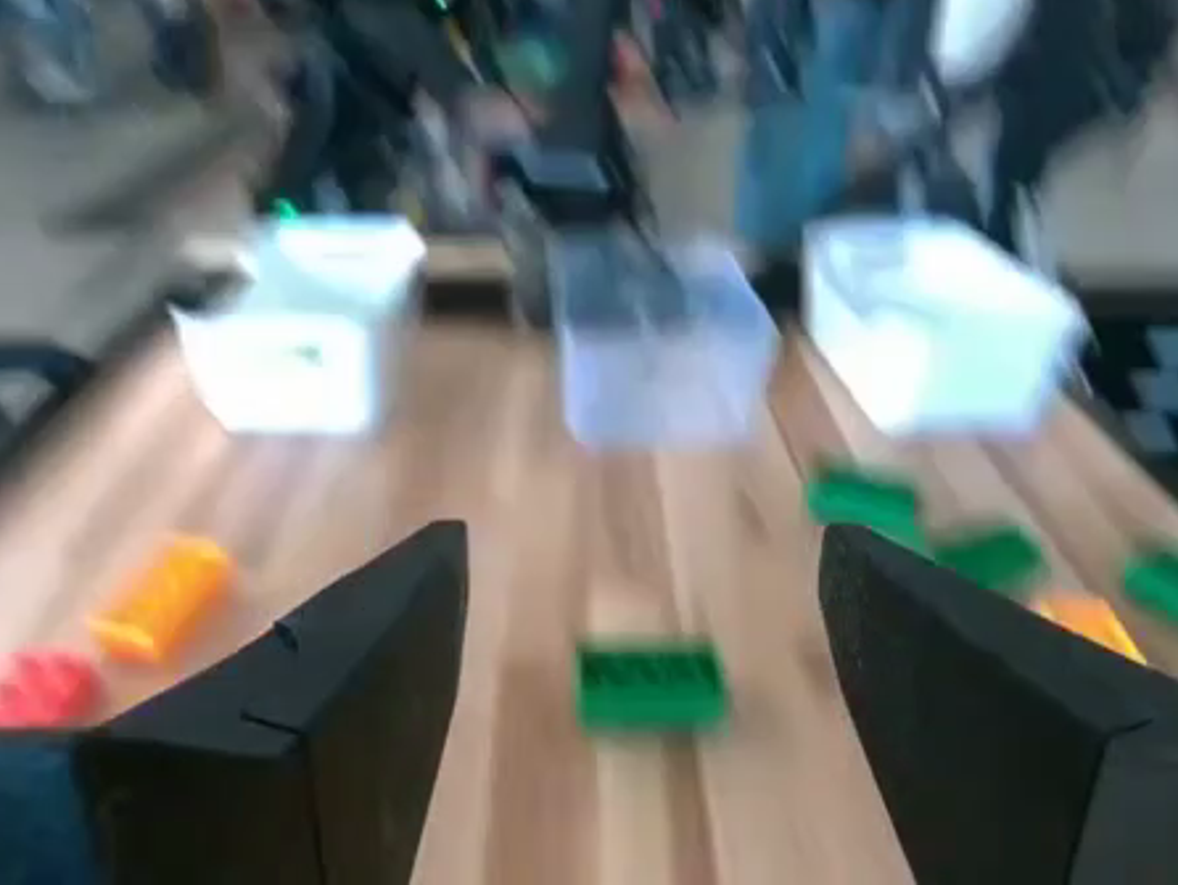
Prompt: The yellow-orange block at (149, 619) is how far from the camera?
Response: It's 39.8 centimeters away.

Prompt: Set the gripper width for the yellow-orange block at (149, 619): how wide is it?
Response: About 3.8 centimeters across.

